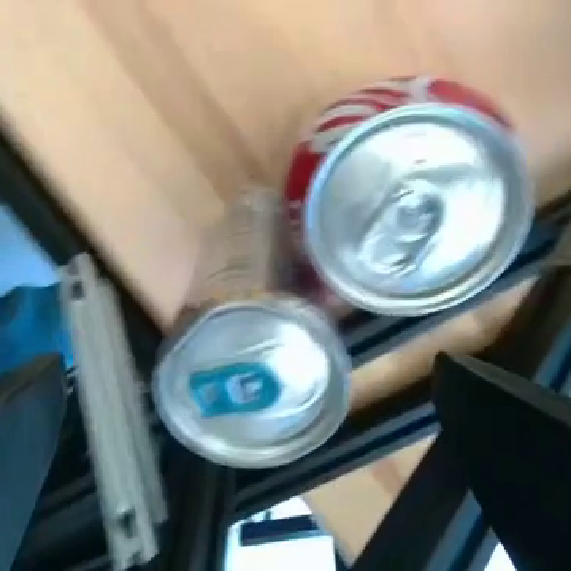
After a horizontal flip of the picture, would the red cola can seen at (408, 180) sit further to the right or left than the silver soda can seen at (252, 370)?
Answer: Left.
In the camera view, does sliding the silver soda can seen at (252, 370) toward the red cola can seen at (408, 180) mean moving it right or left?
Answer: Right.
